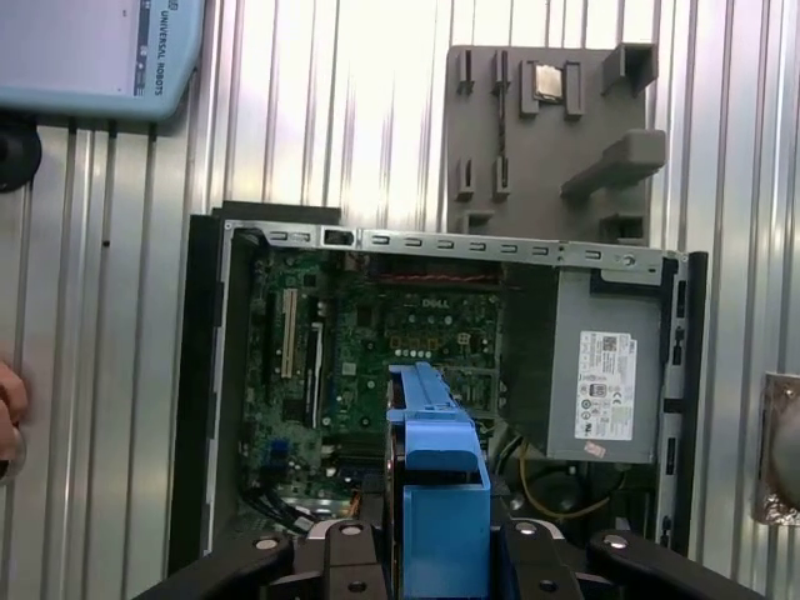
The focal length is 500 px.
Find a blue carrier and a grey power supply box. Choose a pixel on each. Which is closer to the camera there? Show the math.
Blue carrier: at (438, 463), depth: about 12.9 cm
Grey power supply box: at (600, 375), depth: about 35.8 cm
Depths: 12.9 < 35.8
Closer to the camera: blue carrier
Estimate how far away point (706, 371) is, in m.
0.522
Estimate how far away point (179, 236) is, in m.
0.506
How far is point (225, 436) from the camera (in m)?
0.370
